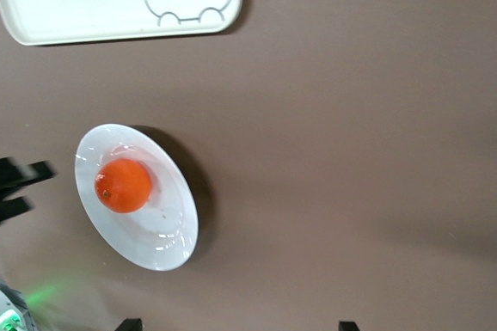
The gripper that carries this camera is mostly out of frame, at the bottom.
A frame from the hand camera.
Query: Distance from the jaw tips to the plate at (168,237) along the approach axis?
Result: The forward distance from the fingertips along the gripper's pointing direction to the plate at (168,237) is 350 millimeters.
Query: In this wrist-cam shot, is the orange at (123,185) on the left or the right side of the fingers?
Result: Relative to the end effector, the orange at (123,185) falls on the left.
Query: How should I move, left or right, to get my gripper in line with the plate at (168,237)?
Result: The side of the gripper that the plate at (168,237) is on is the left.
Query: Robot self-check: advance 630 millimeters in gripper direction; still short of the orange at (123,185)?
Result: No
